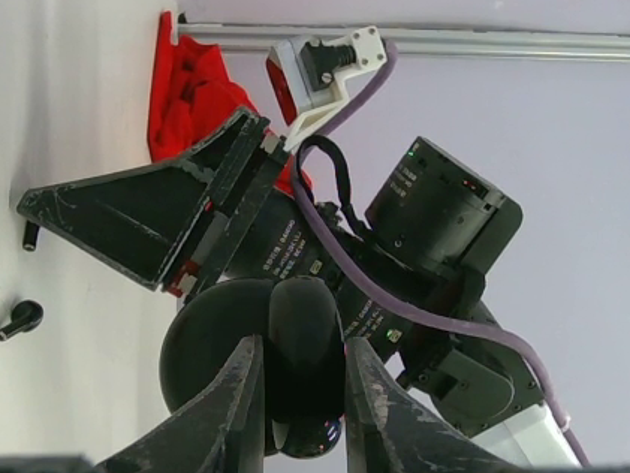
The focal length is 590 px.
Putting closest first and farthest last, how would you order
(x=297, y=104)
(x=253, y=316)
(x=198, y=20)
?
1. (x=253, y=316)
2. (x=297, y=104)
3. (x=198, y=20)

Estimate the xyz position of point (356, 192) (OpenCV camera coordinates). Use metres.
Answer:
(0.061, -0.064, 0.862)

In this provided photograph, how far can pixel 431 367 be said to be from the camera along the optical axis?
312 millimetres

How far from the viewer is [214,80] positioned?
714 millimetres

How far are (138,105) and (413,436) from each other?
1.769ft

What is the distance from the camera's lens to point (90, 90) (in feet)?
1.381

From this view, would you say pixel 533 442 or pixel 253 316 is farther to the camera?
pixel 533 442

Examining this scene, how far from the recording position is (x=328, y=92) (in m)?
0.313

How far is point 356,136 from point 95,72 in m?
0.493

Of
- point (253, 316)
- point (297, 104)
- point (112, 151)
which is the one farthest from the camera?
point (112, 151)

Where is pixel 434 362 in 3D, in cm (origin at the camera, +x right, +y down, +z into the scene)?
(6.4, 6.8, 31.1)

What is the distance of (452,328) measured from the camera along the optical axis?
300 millimetres

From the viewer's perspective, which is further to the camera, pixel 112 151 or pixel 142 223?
pixel 112 151

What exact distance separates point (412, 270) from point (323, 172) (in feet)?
1.837

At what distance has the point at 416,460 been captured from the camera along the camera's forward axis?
2.94 inches

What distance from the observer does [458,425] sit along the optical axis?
1.075 feet

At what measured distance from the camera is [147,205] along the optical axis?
0.956ft

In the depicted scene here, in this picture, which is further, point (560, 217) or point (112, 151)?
point (560, 217)

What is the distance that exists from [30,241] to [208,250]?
0.314 ft

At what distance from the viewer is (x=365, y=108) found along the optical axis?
0.874 meters

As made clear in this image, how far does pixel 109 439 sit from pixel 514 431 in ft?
0.996

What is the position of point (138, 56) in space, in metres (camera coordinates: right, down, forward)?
(-0.170, -0.173, 0.570)

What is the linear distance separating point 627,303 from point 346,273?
29.30 inches
